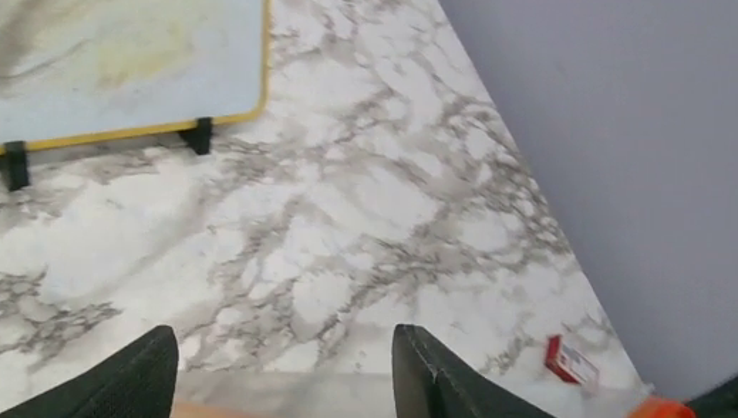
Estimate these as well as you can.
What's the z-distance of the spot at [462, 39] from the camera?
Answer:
0.882 m
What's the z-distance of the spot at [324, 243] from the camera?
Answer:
0.553 m
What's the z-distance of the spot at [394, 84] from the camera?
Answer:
0.714 m
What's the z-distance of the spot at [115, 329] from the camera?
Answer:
0.408 m
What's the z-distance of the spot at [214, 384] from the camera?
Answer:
0.434 m
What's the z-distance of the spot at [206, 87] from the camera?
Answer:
0.489 m
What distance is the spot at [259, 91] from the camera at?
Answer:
0.528 m
